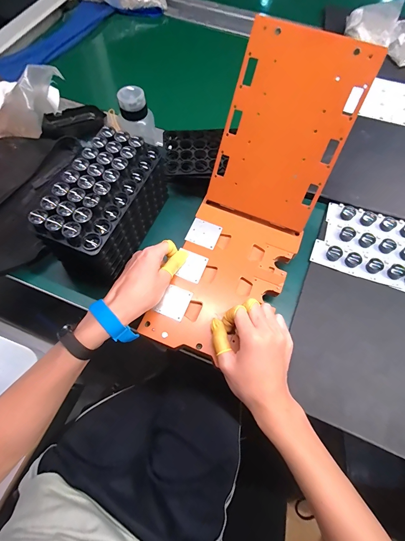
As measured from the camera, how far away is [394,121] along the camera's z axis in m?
0.572

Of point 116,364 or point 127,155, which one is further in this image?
point 116,364

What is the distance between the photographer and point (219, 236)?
43.9 cm

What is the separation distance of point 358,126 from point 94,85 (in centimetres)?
87.3

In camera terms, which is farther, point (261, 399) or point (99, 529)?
point (99, 529)

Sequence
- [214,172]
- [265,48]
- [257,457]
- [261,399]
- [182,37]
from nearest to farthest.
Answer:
1. [261,399]
2. [265,48]
3. [214,172]
4. [257,457]
5. [182,37]

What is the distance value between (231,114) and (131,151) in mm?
150

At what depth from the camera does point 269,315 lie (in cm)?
35.7

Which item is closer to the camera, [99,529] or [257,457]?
[99,529]

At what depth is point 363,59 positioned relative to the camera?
326mm

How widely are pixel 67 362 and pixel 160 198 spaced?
0.956ft

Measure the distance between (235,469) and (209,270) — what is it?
332 mm

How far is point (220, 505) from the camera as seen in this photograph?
1.443ft

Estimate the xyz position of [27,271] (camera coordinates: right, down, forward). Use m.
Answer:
(-0.270, 0.001, 0.430)

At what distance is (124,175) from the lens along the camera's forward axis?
388 millimetres

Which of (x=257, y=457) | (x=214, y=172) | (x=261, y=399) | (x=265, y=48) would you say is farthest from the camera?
(x=257, y=457)

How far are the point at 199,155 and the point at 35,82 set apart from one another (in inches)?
11.87

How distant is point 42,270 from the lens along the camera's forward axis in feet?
1.447

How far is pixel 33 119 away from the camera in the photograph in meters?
0.523

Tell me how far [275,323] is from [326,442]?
72.4 centimetres

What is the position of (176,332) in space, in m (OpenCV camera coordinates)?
(-0.035, 0.084, 0.376)

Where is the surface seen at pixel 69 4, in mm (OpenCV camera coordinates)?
(-376, -748, 787)

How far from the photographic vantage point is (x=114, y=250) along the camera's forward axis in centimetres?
38.3
